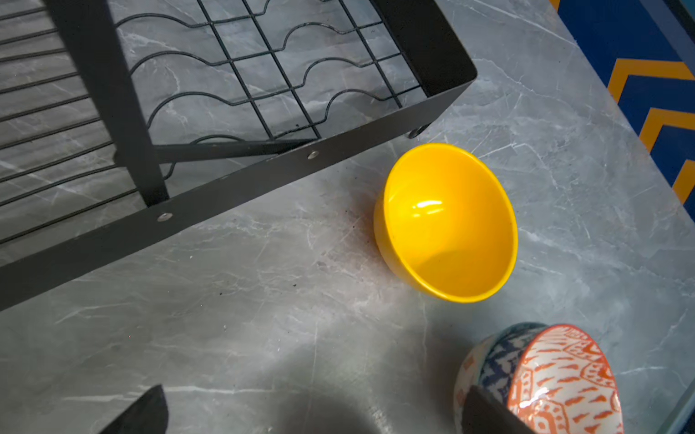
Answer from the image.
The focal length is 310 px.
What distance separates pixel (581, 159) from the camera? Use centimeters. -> approx. 40.4 centimeters
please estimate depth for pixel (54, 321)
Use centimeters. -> approx. 16.8 centimeters
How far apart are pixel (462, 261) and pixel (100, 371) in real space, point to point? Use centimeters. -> approx. 26.8 centimeters
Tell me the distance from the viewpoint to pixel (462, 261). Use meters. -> approx. 0.265 meters
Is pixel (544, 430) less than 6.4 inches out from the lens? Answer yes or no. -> no
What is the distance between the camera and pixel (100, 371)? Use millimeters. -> approx. 170 millimeters
